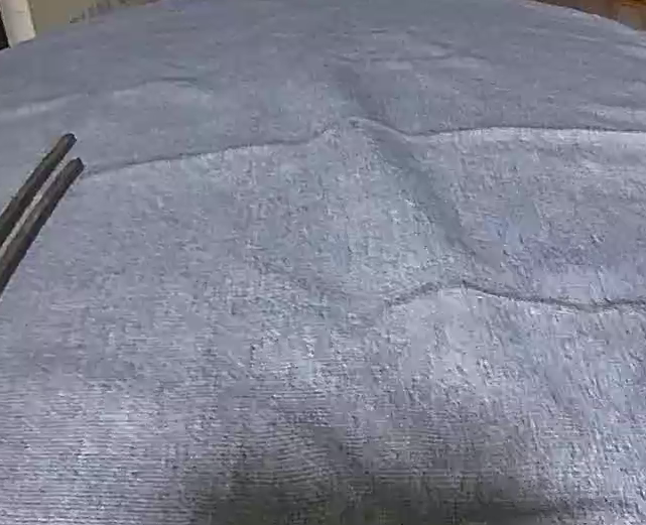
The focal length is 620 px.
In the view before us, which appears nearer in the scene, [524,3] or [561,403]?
[561,403]

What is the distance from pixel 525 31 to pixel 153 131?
25.9cm

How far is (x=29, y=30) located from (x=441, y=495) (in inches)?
69.39

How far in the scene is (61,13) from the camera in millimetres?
1655

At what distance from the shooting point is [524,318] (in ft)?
0.541

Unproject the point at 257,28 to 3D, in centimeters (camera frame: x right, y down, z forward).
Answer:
(-5.0, -17.4, 43.2)

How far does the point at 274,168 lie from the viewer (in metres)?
0.244

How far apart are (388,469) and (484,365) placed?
0.040 m

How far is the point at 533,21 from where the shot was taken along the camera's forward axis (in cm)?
42.3

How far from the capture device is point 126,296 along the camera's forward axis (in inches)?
7.45

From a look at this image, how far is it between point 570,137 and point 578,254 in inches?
3.56

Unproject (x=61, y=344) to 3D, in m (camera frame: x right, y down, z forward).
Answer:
(-0.079, 0.020, 0.175)

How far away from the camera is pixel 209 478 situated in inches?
5.21

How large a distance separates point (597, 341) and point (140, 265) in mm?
143

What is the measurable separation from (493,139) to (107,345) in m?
0.173

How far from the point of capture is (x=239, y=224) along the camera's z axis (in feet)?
0.704

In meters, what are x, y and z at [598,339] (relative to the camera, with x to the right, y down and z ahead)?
(0.075, 0.018, 0.157)

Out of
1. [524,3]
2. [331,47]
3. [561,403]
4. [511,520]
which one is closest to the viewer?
[511,520]

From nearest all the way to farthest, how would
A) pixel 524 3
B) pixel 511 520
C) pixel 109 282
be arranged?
pixel 511 520 → pixel 109 282 → pixel 524 3

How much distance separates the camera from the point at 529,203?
214 millimetres

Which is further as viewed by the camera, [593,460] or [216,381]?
[216,381]

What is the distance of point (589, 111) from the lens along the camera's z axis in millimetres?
282

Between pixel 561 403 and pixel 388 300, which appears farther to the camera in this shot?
pixel 388 300
